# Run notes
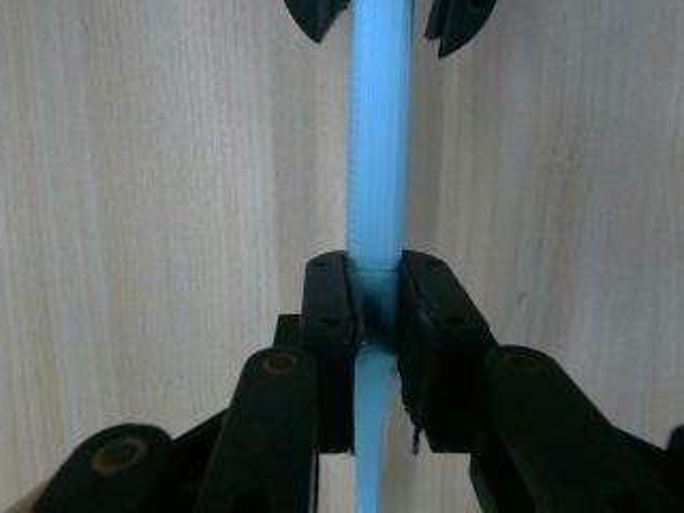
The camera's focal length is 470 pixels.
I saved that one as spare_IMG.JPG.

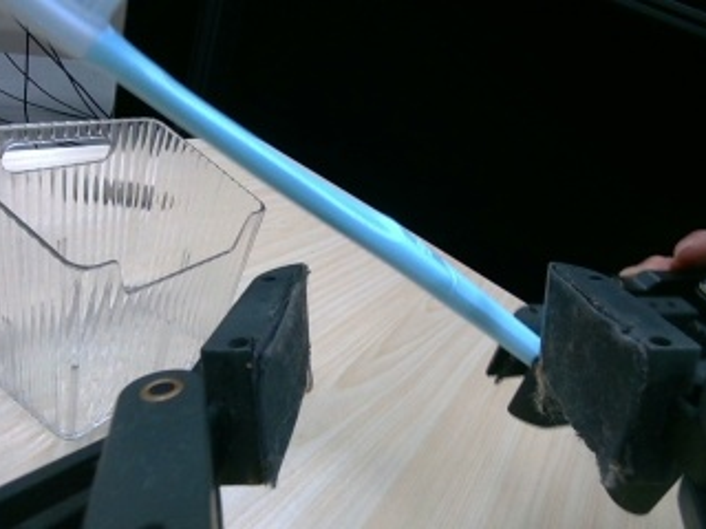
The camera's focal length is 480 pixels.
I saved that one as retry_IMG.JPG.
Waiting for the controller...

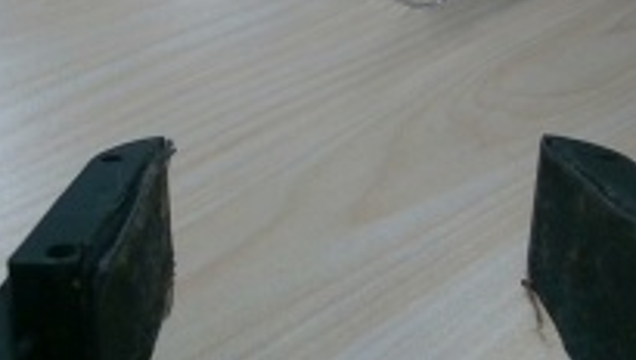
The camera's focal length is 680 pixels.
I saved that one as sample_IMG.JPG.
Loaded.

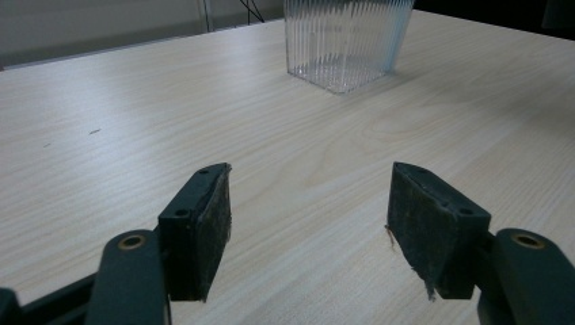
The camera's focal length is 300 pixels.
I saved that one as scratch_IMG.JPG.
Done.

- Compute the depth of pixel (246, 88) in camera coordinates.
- Approx. 11.8 inches
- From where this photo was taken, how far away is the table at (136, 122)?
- Approx. 9.8 inches
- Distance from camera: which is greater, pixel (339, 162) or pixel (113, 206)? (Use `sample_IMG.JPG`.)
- Pixel (339, 162)
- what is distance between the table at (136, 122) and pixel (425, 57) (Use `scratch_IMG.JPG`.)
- Approx. 13.7 inches
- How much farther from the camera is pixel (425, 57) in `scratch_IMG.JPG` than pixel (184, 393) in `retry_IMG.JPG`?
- 12.2 inches
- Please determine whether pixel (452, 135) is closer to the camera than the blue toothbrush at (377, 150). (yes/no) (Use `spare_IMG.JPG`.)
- No
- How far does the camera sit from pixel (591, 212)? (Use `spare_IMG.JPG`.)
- Approx. 5.6 inches
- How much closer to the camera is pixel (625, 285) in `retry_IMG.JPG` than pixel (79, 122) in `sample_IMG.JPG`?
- 2.1 inches
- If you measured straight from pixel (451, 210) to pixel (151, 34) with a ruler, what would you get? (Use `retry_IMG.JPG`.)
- Approx. 31.5 inches
